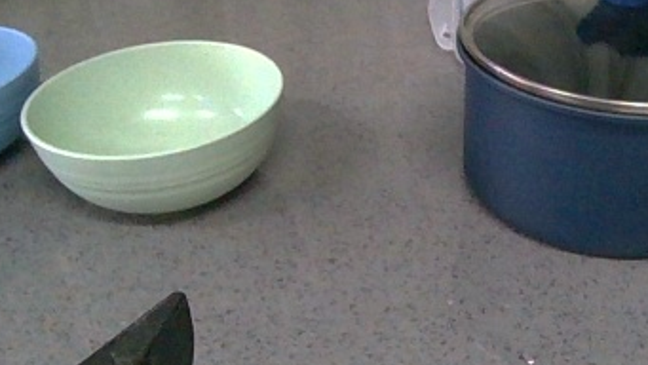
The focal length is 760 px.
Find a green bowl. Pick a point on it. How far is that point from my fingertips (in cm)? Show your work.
Where the fingertips would meet: pixel (486, 314), depth ≈ 10.0 cm
Green bowl: pixel (154, 122), depth ≈ 45.8 cm
Ahead = object depth - fingertip depth = 45.8 - 10.0 = 35.8 cm
Right of the fingertips ≈ -17.3 cm
Down from the fingertips ≈ -3.5 cm
Distance = √(ahead² + right² + down²) = √(35.8² + (-17.3)² + (-3.5)²) = 39.9 cm
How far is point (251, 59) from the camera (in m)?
0.45
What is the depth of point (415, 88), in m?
0.53
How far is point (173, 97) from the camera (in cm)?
46.3
